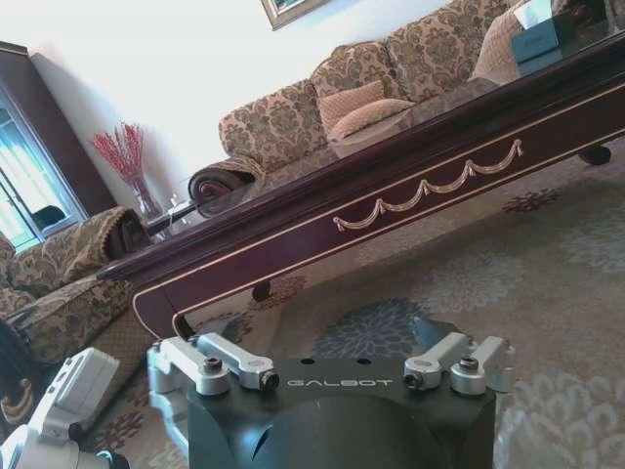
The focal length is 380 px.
### Along the viewing direction, how far away is the spot at pixel (28, 190)?
roughly 2.89 m

### Give me the difference in range between the spot at pixel (317, 110) and the spot at pixel (97, 420), the first being farther.
roughly 1.20 m

### What's the range from the camera to the spot at pixel (550, 383)?
roughly 0.70 m

